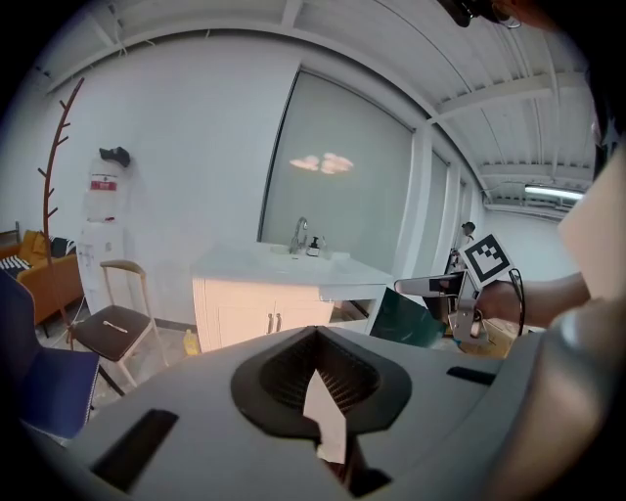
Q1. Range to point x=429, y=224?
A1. 182.9 centimetres

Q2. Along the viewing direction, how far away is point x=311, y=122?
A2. 107.1 centimetres

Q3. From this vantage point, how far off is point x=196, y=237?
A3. 83.6 centimetres

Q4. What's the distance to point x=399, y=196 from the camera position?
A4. 154.4 centimetres

